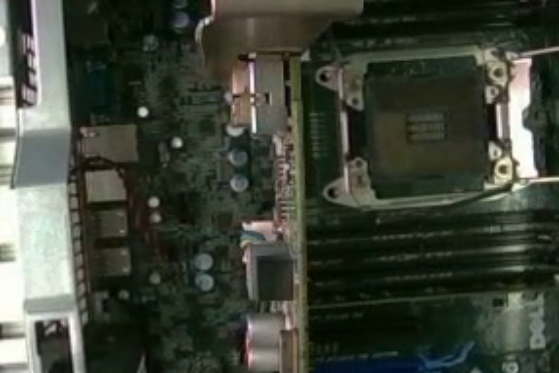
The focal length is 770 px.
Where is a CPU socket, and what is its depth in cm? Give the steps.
Pixel: (421, 108)
Edges: (340, 132), (504, 121)
Apparent span = sqrt((504 - 340)^2 + (132 - 121)^2) = 164 px
True span: about 7.9 cm
Distance from the camera = focal length * true span / apparent span = 770 * 7.9 / 164 = 37.1 cm
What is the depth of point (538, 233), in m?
0.372
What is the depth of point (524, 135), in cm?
36.1
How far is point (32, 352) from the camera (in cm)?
22.4
